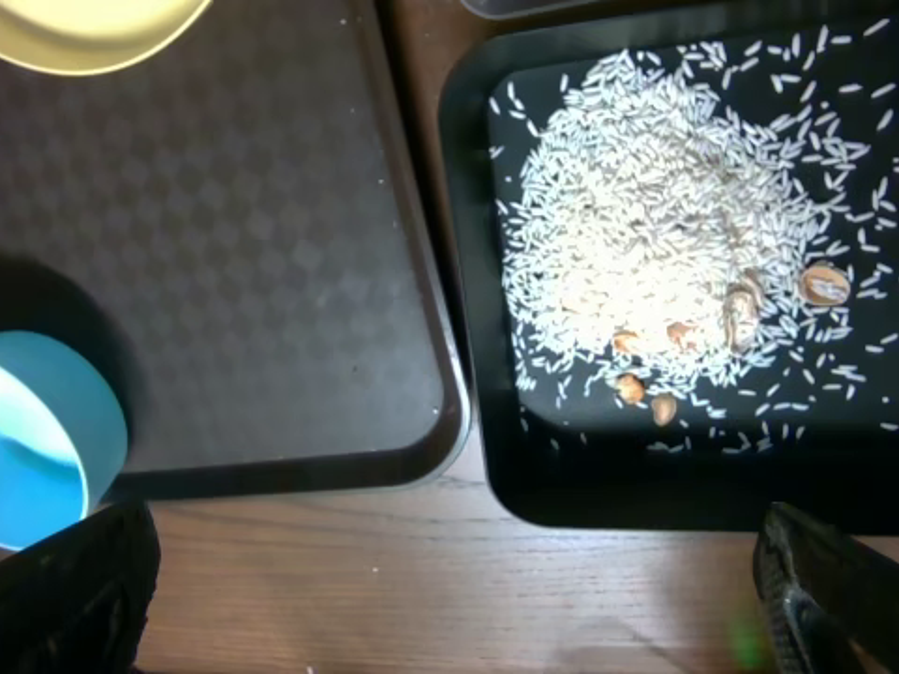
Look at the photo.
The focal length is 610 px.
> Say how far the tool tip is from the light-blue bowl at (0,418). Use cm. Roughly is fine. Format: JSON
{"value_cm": 36}
